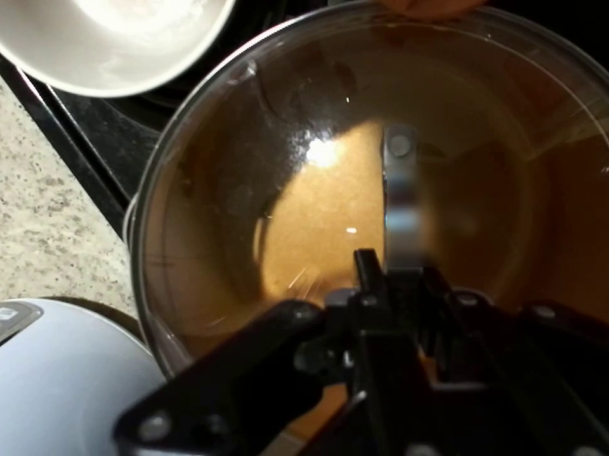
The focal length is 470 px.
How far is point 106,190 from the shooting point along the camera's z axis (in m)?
0.344

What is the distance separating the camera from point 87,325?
1.264 feet

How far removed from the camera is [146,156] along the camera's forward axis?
0.339m

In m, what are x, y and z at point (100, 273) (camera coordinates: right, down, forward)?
(-0.184, 0.041, 0.419)

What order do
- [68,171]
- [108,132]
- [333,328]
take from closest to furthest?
[333,328] → [108,132] → [68,171]

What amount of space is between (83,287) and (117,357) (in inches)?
3.27

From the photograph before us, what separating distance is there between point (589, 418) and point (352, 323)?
5.5cm

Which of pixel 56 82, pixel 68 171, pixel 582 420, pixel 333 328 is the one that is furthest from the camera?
pixel 68 171

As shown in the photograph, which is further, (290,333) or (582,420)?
(290,333)

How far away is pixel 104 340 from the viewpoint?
1.262 ft

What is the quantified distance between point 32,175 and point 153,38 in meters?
0.190

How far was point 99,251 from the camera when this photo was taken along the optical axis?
1.355 ft

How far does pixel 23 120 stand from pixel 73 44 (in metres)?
0.151

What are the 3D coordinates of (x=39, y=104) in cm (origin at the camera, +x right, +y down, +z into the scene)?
(-18.6, -8.7, 32.8)

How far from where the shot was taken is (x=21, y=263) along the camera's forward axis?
1.393 ft

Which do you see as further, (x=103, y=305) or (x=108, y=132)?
(x=103, y=305)

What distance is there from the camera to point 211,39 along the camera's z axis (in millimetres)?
224

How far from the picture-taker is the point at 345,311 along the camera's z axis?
129 millimetres

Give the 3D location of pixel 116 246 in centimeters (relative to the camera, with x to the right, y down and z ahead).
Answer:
(-16.6, 1.6, 41.0)

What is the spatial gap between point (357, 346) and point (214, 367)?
0.101 ft

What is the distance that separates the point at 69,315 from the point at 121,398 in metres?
0.084

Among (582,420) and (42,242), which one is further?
(42,242)

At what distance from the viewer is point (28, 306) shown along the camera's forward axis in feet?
1.245
